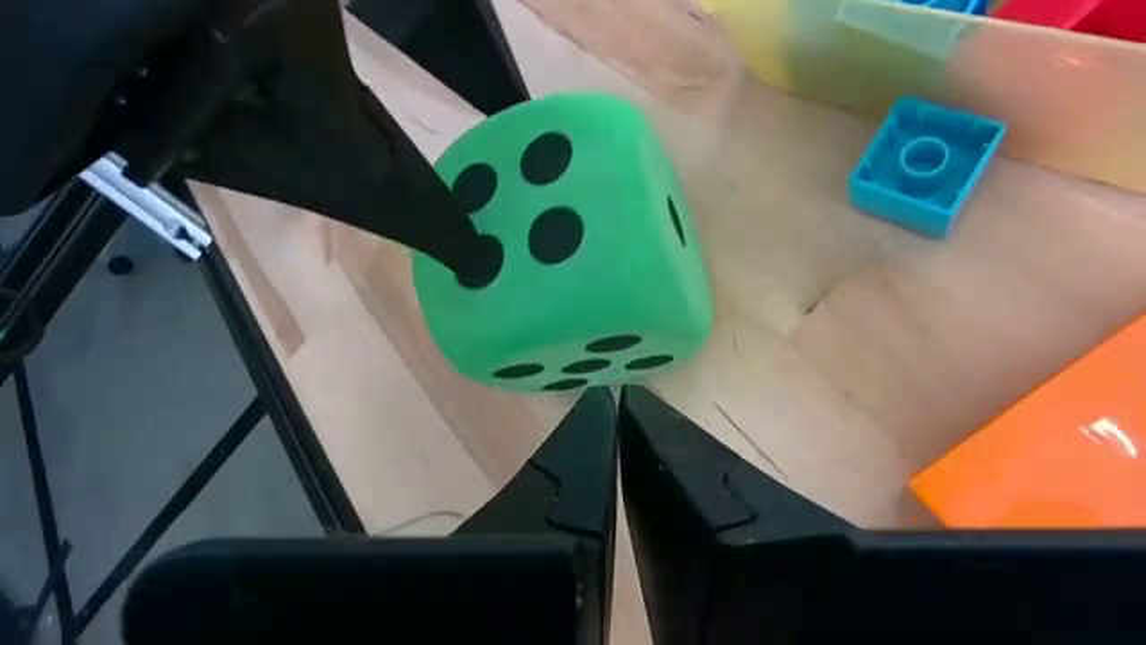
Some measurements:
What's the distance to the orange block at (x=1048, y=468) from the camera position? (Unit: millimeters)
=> ~141 millimetres
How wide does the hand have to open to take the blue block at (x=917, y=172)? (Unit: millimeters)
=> ~32 millimetres
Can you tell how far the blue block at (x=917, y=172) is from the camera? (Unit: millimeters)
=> ~181 millimetres
